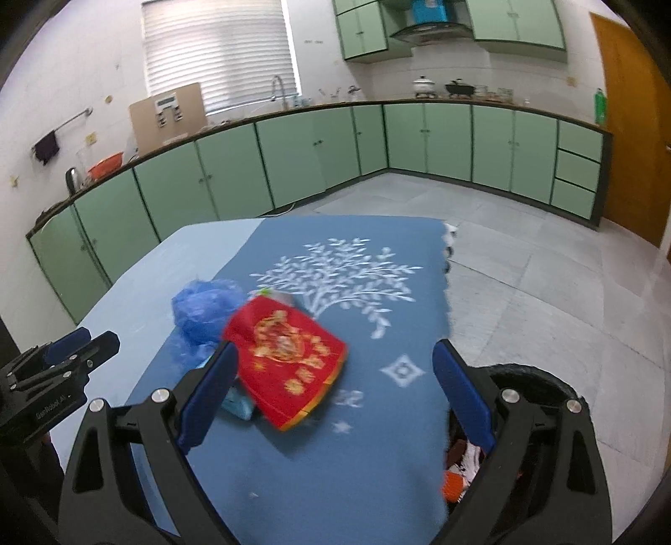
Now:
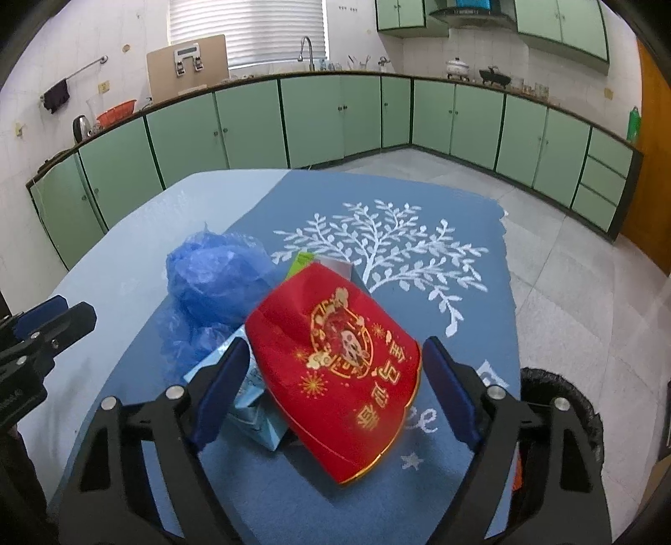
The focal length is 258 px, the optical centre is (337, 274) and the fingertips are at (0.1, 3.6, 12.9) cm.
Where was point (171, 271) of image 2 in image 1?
[176, 310]
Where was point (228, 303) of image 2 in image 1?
[215, 327]
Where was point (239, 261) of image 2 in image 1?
[220, 299]
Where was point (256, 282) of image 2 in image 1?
[232, 312]
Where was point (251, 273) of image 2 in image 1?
[229, 307]
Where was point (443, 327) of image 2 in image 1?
[369, 332]
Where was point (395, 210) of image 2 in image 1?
[346, 245]
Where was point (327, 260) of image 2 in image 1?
[276, 293]
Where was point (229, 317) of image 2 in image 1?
[215, 336]
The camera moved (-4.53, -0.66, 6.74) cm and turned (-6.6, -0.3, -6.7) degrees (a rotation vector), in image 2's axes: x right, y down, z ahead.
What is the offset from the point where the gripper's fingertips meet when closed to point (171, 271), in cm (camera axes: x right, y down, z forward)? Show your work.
In image 1: (176, 310)
Lens distortion: too large to triangulate
Estimated depth ≈ 14.2 cm
Right of the camera ≈ -10.8 cm
Down from the camera ≈ -0.2 cm
From the fingertips = (right, down, depth) − fingertips = (-10.8, -0.2, 14.2) − (0.1, 3.6, 12.9) = (-10.9, -3.8, 1.3) cm
Between the fingers? no
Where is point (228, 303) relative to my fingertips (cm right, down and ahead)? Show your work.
In image 1: (215, 327)
Lens distortion: too large to triangulate
Estimated depth ≈ 13.6 cm
Right of the camera ≈ -6.2 cm
Down from the camera ≈ 1.6 cm
From the fingertips = (right, down, depth) − fingertips = (-6.2, 1.6, 13.6) − (0.1, 3.6, 12.9) = (-6.3, -2.0, 0.7) cm
Between the fingers? no
